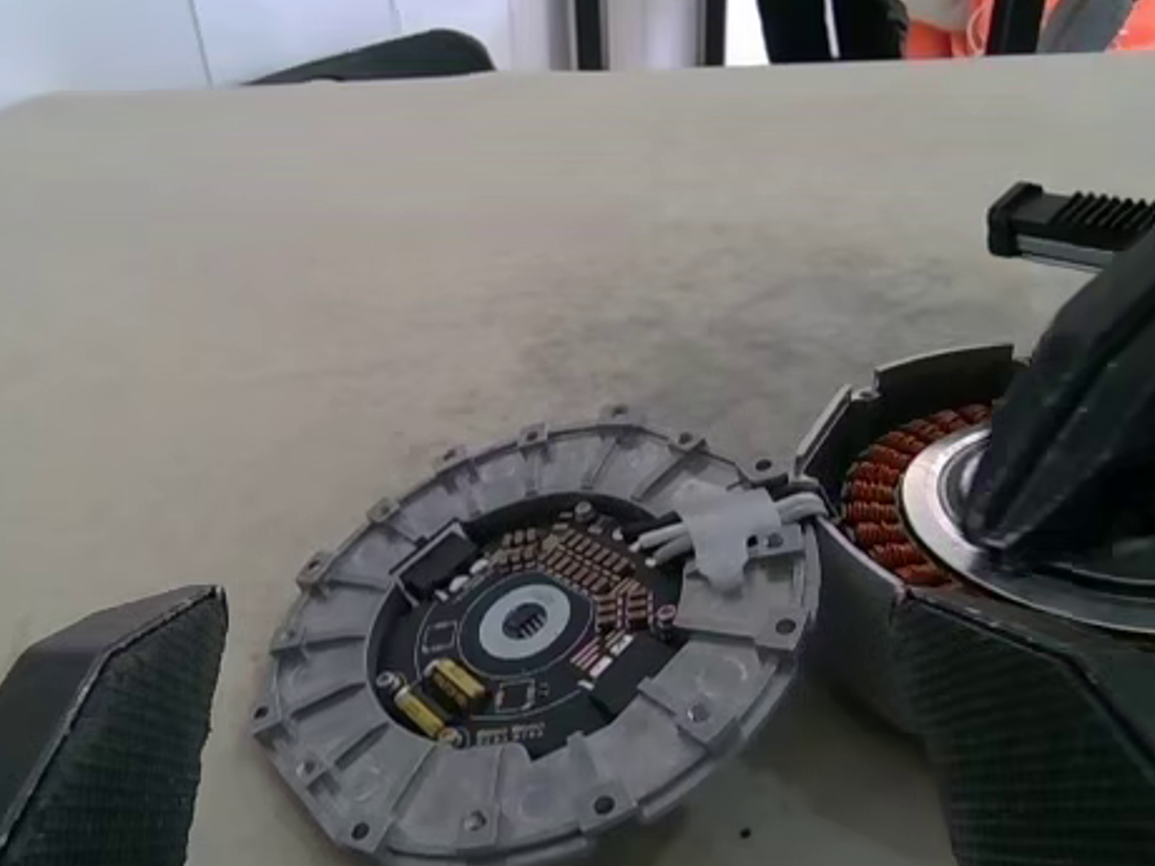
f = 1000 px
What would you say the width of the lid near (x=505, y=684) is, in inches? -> 3.8 in
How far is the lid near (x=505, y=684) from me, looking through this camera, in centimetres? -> 15.8 cm
